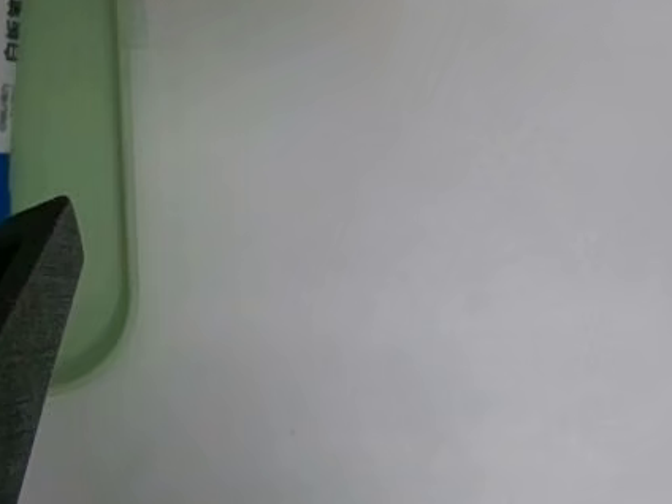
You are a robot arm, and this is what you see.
Question: Estimate the distance from the camera to the point at (x=609, y=229). (Unit: centimetres)
Answer: 34.3 cm

Question: In three-dimensional space, how far apart are the point at (x=95, y=119) and the point at (x=433, y=91), in centimetres?
Answer: 10.8 cm

Question: how about the point at (x=95, y=119), is it farther than 20 cm from the camera
Answer: yes

